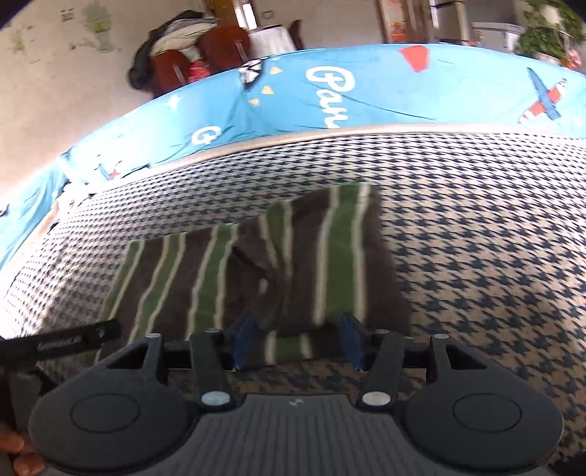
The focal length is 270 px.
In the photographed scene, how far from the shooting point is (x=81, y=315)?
0.953 ft

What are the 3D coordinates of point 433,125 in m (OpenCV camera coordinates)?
(0.254, -0.236, 0.414)

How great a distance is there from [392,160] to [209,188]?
29.2 centimetres

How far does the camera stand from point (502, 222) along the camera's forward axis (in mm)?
237

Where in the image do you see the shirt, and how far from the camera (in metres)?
(256, 271), 0.251 metres

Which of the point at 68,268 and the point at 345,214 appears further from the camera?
the point at 68,268

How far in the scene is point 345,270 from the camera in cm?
20.1

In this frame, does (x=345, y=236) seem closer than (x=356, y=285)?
No

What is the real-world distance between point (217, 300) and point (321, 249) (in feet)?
0.363

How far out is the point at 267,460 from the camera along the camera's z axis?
0.126 ft

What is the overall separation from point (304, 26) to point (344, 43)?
60.2 centimetres

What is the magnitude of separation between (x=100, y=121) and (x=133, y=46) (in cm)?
70.8

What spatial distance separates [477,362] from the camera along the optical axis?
64 mm

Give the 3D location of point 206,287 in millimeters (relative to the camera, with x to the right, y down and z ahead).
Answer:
(-90, 33, 264)

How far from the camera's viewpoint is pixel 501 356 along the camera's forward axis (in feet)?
0.484

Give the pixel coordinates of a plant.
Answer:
(545,33)

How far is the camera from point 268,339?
0.683 ft

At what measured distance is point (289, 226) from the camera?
26.9 centimetres

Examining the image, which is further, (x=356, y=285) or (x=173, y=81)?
(x=173, y=81)
